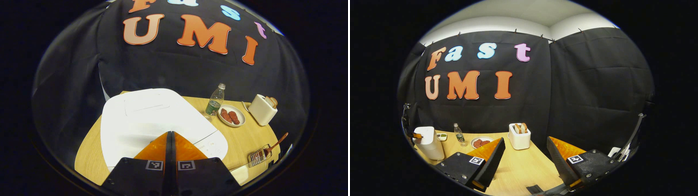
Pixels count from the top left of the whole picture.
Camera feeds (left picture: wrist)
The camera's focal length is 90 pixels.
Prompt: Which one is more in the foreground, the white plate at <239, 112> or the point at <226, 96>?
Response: The white plate at <239, 112>.

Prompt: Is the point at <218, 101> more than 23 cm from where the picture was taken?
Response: Yes.

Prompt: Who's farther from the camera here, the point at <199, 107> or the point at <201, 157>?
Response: The point at <199, 107>.

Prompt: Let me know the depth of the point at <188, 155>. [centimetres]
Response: 8.0 cm.

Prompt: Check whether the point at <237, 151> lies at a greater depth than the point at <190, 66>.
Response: No.

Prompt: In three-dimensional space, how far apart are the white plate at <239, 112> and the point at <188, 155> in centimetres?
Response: 57.6 cm.

